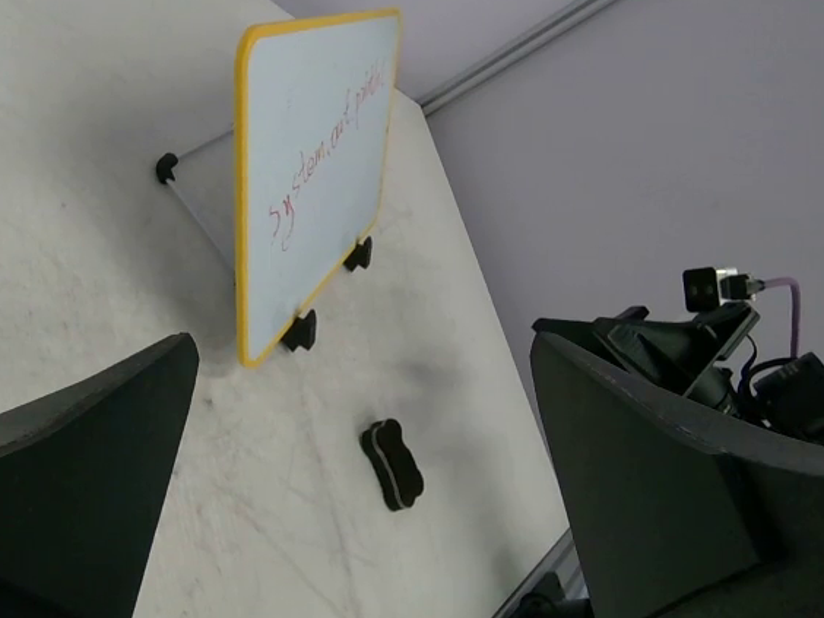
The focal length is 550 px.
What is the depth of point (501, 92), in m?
0.992
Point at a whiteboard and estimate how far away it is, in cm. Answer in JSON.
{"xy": [314, 79], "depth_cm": 35.2}
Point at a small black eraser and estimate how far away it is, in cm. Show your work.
Pixel: (383, 439)
Opposite edges: (375, 422), (411, 505)
Size in the image = √((411 - 375)² + (505 - 422)²) = 90 px
Real size ≈ 7.6 cm
Distance = focal length · real size / size in the image = 550 · 7.6 / 90 = 46.4 cm
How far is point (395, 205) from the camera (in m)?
0.739
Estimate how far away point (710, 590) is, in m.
0.068
